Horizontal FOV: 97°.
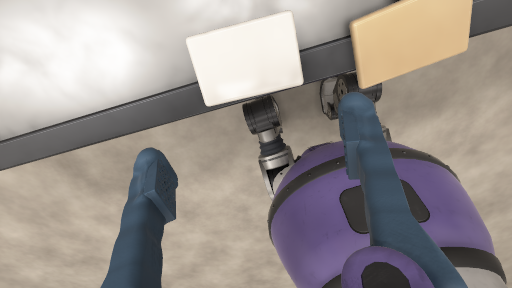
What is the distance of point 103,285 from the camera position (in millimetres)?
71

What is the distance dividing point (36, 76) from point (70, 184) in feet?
5.006

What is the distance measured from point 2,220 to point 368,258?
2355 millimetres

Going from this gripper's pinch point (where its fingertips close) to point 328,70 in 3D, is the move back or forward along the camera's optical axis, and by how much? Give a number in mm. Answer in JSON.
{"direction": "forward", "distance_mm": 92}

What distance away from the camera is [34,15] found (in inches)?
7.89

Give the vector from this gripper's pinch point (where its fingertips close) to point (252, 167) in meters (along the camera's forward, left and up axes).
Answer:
(1.249, 0.018, -0.144)

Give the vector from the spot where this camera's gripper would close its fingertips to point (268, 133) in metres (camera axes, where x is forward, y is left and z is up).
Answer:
(0.673, -0.047, 0.035)

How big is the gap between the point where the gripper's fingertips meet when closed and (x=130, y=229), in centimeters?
7.4

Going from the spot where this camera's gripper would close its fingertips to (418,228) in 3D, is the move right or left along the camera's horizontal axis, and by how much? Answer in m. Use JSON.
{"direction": "right", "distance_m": 0.045}

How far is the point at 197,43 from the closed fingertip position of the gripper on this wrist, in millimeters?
125

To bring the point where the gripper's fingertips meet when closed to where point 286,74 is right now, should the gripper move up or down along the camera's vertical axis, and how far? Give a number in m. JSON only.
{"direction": "up", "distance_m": 0.064}

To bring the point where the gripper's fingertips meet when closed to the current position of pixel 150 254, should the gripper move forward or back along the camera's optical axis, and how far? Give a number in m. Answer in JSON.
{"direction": "back", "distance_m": 0.051}

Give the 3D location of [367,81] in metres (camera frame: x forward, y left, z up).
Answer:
(0.225, -0.110, 0.062)

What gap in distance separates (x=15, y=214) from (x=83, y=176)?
0.650 meters

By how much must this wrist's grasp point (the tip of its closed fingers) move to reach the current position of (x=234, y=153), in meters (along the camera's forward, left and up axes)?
(1.188, 0.121, -0.057)

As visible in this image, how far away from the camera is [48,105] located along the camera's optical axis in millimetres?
245

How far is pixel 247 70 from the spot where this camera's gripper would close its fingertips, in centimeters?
10.4

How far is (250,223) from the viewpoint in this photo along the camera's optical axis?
166.6 centimetres

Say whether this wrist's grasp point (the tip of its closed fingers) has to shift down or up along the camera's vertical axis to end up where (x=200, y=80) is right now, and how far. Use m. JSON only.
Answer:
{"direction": "up", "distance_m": 0.059}

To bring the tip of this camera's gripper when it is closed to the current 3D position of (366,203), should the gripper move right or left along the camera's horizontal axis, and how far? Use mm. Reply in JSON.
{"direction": "right", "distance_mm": 39}
